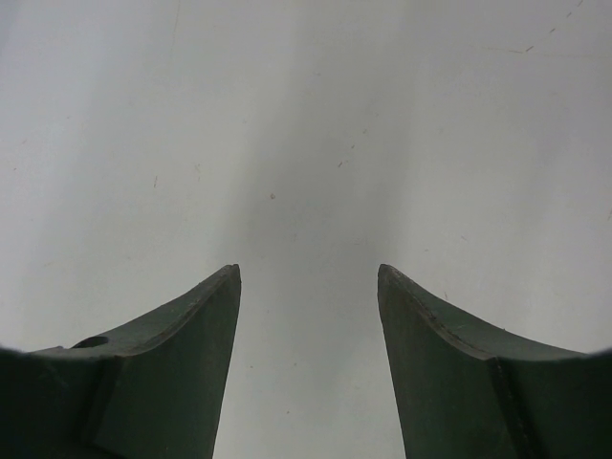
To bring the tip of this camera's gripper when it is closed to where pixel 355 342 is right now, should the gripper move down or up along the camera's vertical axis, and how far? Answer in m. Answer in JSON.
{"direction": "down", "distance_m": 0.059}

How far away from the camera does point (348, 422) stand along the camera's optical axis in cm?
25.0

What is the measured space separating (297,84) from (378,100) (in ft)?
0.215

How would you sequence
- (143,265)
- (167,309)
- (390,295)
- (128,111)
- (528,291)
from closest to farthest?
1. (167,309)
2. (390,295)
3. (528,291)
4. (143,265)
5. (128,111)

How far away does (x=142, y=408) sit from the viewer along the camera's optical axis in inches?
2.57

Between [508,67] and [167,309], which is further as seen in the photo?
[508,67]

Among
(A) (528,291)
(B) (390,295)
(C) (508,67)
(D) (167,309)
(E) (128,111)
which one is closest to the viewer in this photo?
(D) (167,309)

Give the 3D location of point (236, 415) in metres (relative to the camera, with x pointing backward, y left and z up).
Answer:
(-0.266, 0.053, -0.132)

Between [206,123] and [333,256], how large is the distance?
0.154m

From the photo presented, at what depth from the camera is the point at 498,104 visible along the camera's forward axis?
10.16 inches

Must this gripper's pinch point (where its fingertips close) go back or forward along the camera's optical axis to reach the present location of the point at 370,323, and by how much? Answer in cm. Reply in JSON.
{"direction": "forward", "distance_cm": 10.6}

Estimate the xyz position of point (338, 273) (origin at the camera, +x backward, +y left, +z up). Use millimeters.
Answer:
(-265, -20, -30)

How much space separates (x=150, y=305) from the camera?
29.4cm

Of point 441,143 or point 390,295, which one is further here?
point 441,143

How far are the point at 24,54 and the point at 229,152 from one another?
257 mm

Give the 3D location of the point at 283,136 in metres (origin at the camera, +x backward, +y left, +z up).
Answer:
(-0.291, 0.021, 0.074)

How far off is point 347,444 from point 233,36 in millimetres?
328

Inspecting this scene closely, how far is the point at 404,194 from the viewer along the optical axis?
0.264 metres

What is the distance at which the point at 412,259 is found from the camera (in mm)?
256

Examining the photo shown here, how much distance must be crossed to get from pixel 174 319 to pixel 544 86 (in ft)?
0.919

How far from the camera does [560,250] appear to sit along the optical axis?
237 mm

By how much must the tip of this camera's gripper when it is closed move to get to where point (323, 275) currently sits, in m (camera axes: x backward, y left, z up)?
(-0.118, -0.011, -0.015)

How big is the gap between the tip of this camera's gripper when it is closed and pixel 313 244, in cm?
12.3

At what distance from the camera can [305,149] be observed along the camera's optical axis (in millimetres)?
285

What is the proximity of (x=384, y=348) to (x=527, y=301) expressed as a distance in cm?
9.6

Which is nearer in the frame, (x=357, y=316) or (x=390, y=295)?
(x=390, y=295)

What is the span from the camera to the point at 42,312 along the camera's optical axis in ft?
1.039
